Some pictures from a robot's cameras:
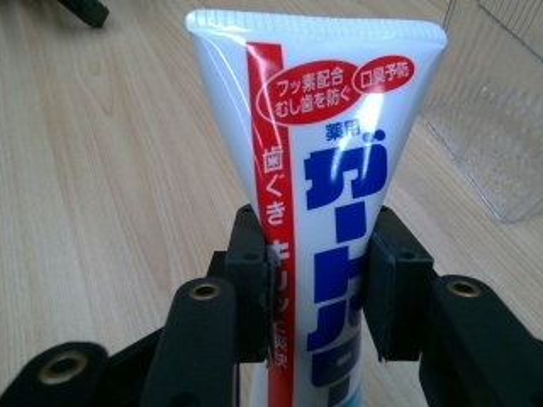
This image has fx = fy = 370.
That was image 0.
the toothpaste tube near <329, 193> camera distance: 7cm
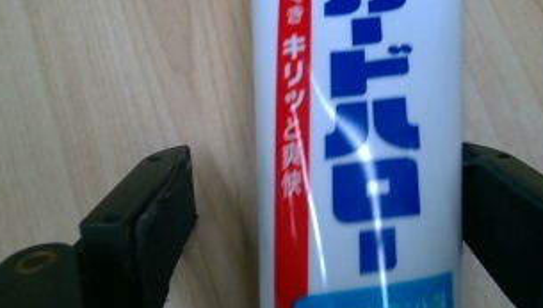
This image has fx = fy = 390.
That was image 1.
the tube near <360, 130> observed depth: 8cm
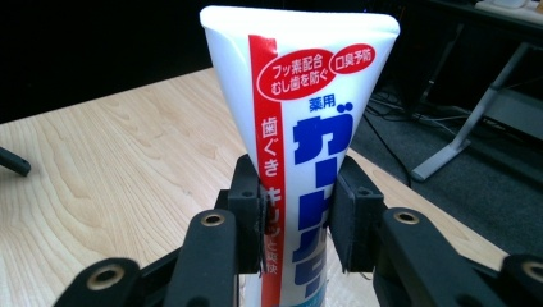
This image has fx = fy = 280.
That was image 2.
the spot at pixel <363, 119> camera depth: 163cm
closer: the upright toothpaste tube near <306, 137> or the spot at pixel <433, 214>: the upright toothpaste tube near <306, 137>
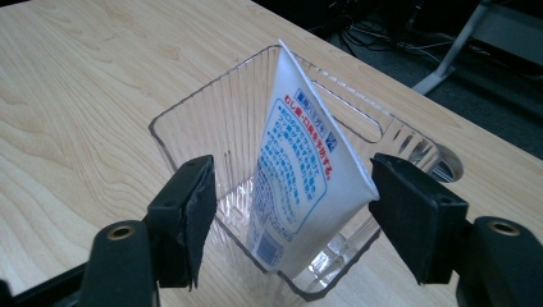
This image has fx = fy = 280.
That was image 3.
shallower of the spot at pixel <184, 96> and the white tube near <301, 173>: the white tube near <301, 173>
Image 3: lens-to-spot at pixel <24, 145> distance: 25cm
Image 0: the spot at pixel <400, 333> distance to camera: 7cm
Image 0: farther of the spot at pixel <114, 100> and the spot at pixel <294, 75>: the spot at pixel <114, 100>
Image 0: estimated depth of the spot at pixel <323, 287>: 8cm
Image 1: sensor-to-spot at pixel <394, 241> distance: 8cm
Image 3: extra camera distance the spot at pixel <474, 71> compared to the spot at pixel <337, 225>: 142cm
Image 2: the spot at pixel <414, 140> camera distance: 152cm
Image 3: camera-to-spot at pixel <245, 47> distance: 37cm
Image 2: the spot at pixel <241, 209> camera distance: 7cm
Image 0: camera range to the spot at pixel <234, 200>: 22cm
